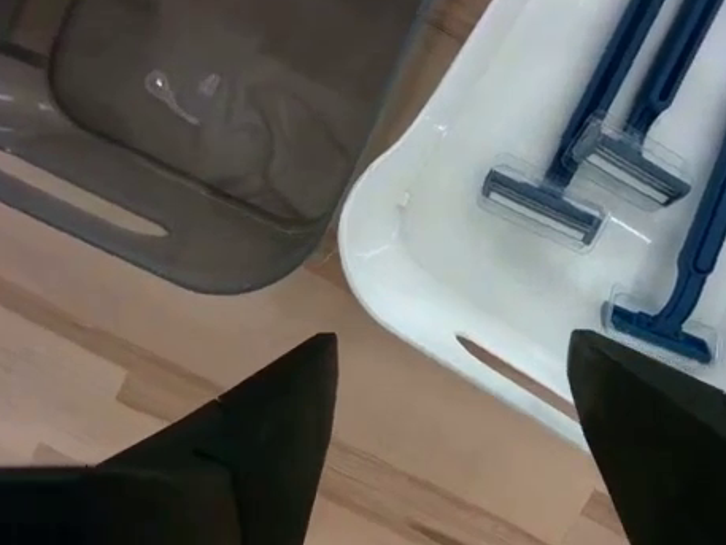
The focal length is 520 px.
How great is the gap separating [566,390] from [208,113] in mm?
167

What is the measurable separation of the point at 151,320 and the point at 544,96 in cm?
16.8

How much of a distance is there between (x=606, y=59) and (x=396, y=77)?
0.073 m

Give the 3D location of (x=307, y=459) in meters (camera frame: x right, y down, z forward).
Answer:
(-0.009, 0.031, 0.087)

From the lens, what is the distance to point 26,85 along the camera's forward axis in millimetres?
203

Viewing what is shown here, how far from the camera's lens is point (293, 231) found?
7.72 inches

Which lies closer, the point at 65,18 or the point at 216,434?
the point at 216,434

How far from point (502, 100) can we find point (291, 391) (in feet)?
0.463

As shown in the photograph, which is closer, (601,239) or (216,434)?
(216,434)

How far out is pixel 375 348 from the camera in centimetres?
19.8

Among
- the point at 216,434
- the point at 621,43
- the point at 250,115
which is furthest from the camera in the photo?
the point at 250,115

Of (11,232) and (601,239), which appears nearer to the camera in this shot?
(601,239)

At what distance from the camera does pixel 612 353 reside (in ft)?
0.306

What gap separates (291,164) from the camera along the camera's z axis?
0.634 ft

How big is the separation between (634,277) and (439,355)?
108 millimetres

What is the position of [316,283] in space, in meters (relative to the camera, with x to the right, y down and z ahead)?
(-0.017, 0.004, 0.198)

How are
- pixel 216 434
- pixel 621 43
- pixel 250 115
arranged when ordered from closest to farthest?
pixel 216 434 → pixel 621 43 → pixel 250 115

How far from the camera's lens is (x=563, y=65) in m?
0.176

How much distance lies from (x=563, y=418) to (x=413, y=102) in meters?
0.121

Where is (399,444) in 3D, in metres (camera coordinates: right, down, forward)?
(0.014, 0.067, 0.201)

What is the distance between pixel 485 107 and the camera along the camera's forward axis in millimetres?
181

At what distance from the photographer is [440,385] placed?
7.74 inches

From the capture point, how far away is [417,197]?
188mm
